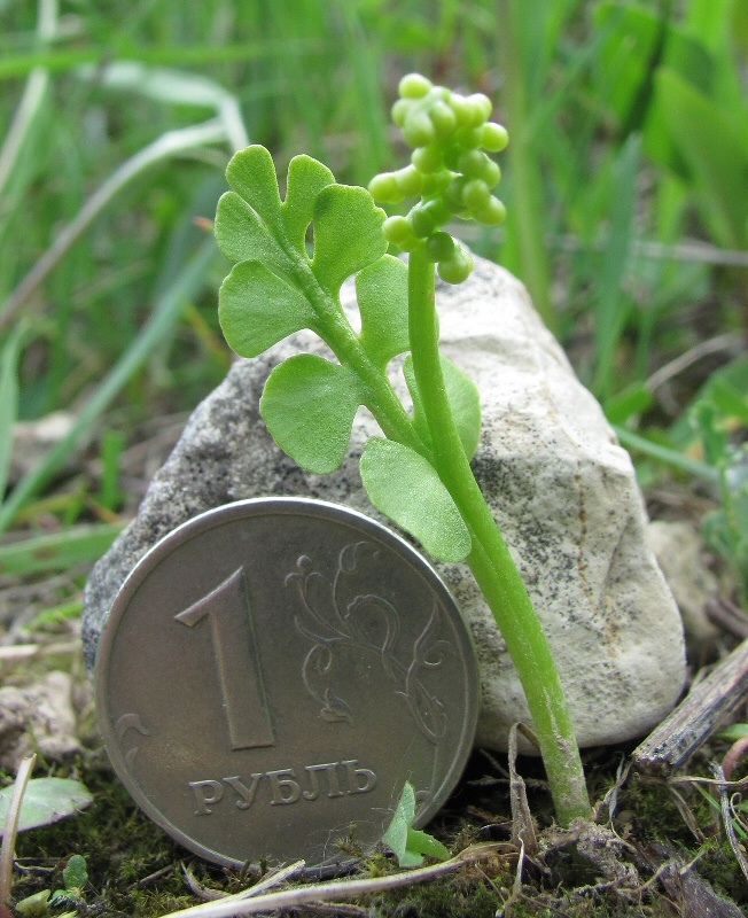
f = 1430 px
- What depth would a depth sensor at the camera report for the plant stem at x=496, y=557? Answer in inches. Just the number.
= 3.0
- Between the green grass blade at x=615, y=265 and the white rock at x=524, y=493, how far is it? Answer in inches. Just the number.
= 1.8
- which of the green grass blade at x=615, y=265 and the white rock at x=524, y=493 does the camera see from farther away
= green grass blade
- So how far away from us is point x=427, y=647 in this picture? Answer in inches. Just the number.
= 3.2
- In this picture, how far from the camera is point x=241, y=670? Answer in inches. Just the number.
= 3.2
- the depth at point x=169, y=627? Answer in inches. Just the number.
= 3.2
